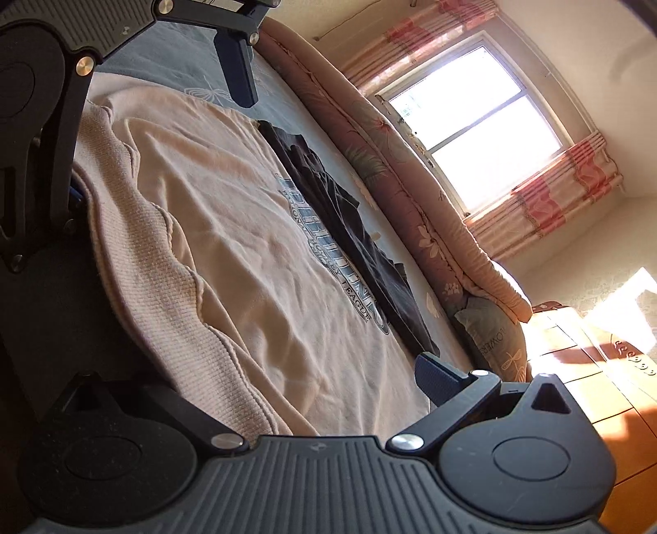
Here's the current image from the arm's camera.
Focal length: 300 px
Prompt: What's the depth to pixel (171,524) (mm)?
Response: 33 millimetres.

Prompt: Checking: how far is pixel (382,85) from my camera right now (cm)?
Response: 226.5 centimetres.

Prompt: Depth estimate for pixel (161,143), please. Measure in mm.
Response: 192 millimetres.

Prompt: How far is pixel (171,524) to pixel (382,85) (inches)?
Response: 114.6 inches.

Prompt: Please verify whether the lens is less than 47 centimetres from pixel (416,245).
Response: No.

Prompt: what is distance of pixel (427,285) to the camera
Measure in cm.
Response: 92.9 centimetres.

